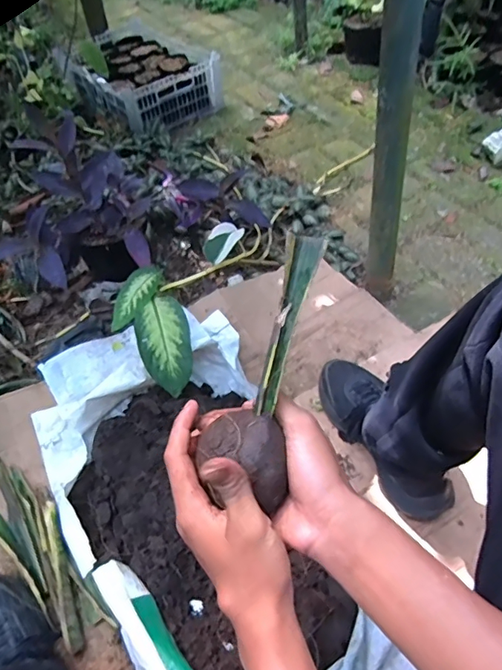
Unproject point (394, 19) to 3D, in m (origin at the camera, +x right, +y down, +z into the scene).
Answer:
(0.170, -0.374, 0.571)

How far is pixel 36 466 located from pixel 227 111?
3.744 feet

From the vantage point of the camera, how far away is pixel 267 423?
0.324m

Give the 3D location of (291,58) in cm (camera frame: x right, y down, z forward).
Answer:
(12.9, -87.9, 152.9)

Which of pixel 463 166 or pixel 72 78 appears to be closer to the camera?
pixel 463 166

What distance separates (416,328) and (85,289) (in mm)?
654

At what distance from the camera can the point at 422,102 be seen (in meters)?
1.372

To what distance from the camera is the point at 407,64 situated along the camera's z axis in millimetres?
602

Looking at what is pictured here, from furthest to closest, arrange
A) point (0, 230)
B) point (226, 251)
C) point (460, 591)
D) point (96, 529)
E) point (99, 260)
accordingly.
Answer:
point (0, 230), point (99, 260), point (226, 251), point (96, 529), point (460, 591)

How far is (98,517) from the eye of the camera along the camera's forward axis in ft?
2.092

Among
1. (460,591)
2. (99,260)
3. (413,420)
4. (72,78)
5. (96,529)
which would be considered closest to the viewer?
(460,591)

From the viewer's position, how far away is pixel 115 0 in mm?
2075

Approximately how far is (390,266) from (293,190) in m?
0.364

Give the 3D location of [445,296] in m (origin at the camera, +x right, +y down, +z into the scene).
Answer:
(0.368, -0.074, 0.912)

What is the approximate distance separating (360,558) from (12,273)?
37.26 inches

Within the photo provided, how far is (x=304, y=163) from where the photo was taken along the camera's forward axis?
1.200 m

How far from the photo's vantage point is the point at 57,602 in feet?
1.908

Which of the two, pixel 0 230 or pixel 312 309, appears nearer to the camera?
pixel 312 309

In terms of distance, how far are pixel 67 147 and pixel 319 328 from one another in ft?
1.875

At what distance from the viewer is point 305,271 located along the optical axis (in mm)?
324

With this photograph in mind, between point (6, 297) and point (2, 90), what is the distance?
93.5cm

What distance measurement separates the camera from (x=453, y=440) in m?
0.504

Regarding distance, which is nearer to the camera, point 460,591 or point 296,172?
point 460,591
